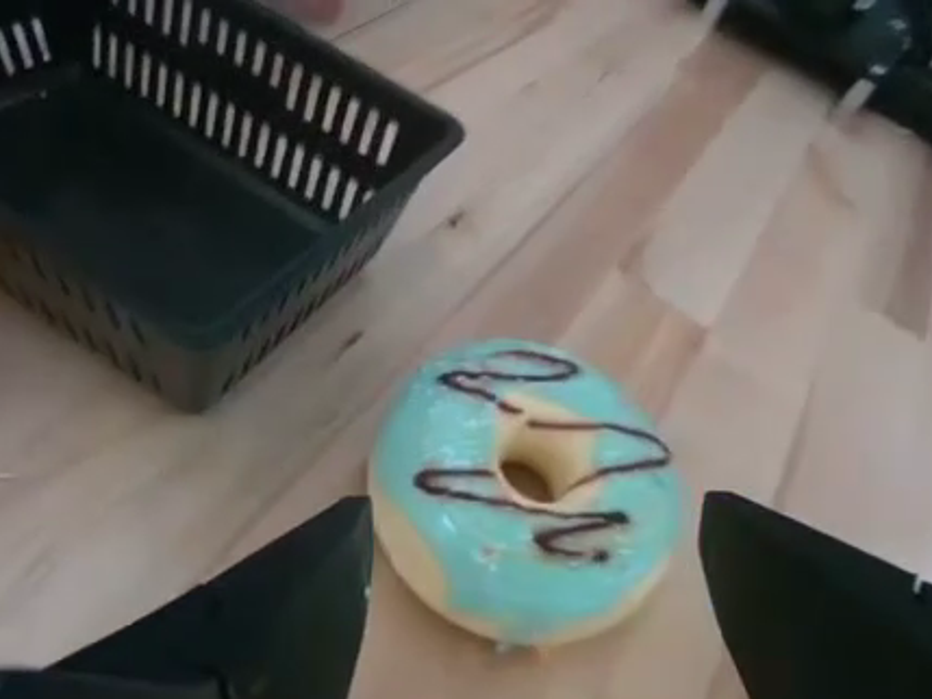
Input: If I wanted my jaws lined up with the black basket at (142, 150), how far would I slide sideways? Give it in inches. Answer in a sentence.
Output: The lateral offset of the black basket at (142, 150) from the gripper fingertips is 4.9 inches left.
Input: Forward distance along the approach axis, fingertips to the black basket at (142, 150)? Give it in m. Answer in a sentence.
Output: Measured along the approach axis, the fingertips are short of the black basket at (142, 150) by 0.151 meters.
